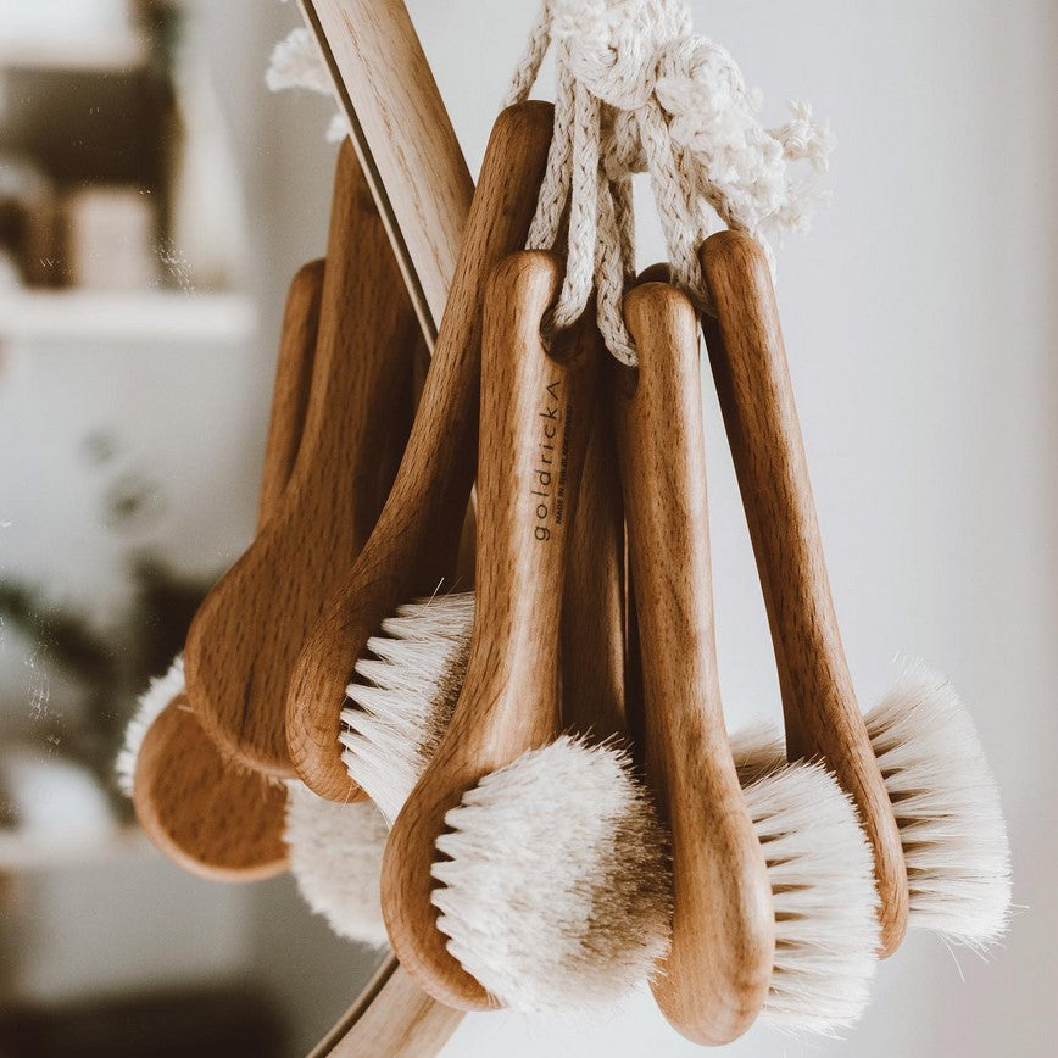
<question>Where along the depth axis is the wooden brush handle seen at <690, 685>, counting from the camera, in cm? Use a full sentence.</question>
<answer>The wooden brush handle seen at <690, 685> appears at a camera distance of 33.2 centimetres.</answer>
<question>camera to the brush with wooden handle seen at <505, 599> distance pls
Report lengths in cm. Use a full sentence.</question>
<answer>The brush with wooden handle seen at <505, 599> sits 33.8 centimetres from the camera.</answer>
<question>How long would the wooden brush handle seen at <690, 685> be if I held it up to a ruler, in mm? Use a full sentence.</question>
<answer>The estimate for the length of the wooden brush handle seen at <690, 685> is 171 millimetres.</answer>
